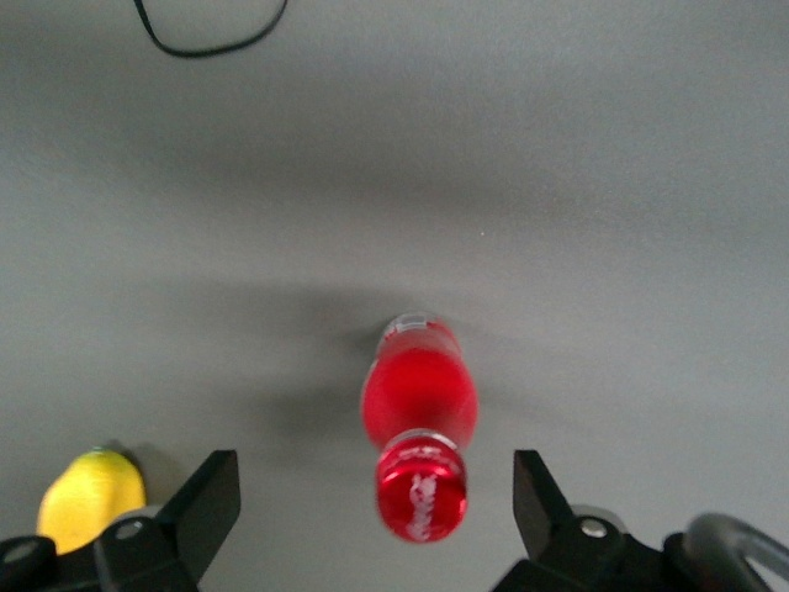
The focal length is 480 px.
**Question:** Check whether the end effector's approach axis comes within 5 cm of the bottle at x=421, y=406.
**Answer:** Yes.

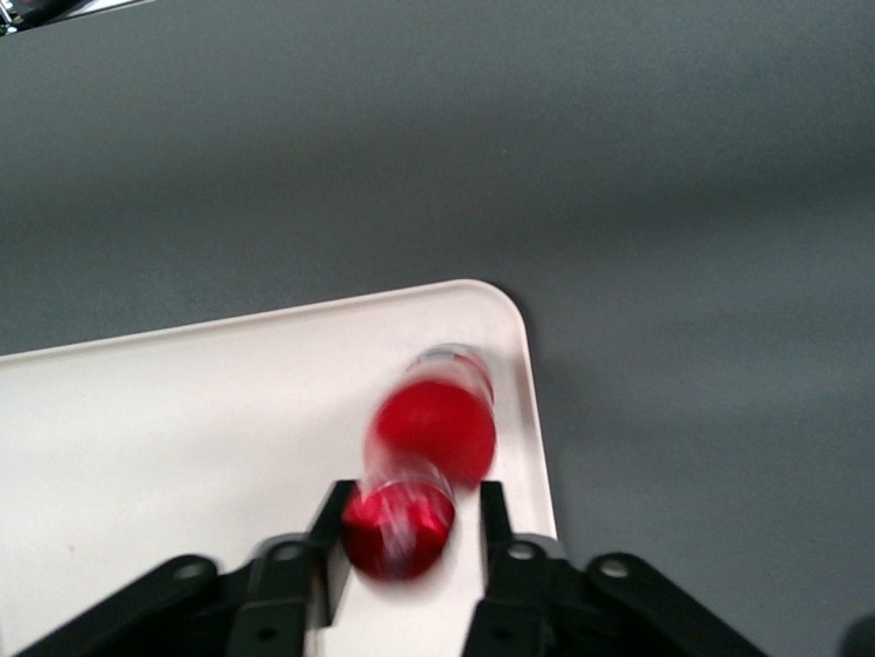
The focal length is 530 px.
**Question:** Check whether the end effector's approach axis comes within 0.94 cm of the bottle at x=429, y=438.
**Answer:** No.

